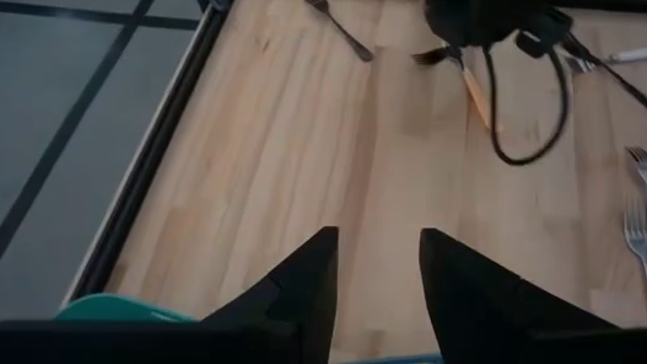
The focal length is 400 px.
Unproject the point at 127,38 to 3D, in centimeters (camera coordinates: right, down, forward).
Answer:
(-92.0, -67.2, 191.7)

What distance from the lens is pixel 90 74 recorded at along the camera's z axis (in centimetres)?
183.0

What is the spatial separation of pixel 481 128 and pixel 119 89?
66.75 inches

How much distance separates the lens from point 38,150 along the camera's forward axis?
1655 millimetres

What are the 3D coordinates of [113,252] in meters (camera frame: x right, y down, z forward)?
(-0.243, 0.082, 0.476)

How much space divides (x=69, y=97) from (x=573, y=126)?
1.933m

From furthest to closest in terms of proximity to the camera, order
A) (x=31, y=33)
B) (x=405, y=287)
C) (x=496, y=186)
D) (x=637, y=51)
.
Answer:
(x=31, y=33)
(x=637, y=51)
(x=496, y=186)
(x=405, y=287)

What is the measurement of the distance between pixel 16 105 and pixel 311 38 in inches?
69.20

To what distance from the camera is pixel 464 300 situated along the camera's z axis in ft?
0.248

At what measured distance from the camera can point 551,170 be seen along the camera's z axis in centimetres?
46.6

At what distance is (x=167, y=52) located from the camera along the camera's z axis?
6.049ft

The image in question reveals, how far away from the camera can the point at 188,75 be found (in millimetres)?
589

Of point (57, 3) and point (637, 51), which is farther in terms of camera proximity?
point (57, 3)

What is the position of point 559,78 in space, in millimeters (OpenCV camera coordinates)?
(323, -142, 521)

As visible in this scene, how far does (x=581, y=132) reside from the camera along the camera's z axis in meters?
0.486

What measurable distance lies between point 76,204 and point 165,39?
33.37 inches

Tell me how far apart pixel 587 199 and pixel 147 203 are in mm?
532

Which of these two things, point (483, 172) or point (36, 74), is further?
point (36, 74)

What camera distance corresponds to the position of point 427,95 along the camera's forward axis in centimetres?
53.7

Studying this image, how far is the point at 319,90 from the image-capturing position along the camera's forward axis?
1.844ft

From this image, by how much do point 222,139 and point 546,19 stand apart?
0.408 m

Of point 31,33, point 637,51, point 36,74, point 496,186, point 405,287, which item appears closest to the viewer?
point 405,287

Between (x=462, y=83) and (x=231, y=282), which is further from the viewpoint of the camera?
(x=462, y=83)
